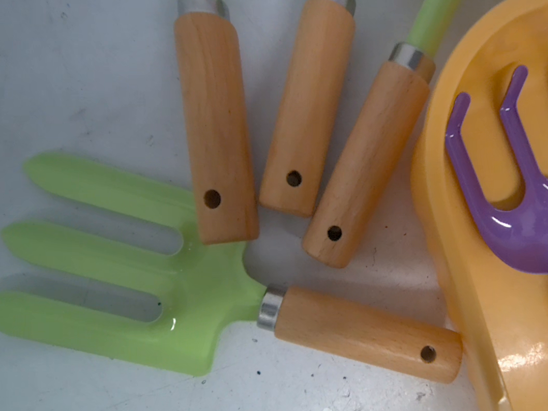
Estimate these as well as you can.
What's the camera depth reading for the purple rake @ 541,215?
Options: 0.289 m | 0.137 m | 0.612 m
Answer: 0.137 m
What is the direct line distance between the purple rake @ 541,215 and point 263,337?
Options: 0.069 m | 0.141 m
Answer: 0.141 m
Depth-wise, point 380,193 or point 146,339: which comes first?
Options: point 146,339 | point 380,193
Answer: point 380,193
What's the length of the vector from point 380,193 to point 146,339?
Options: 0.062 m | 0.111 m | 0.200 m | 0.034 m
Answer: 0.111 m
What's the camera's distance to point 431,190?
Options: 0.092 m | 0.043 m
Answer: 0.092 m
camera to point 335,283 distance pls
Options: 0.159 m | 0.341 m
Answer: 0.159 m
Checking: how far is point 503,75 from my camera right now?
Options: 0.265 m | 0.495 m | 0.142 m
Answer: 0.142 m
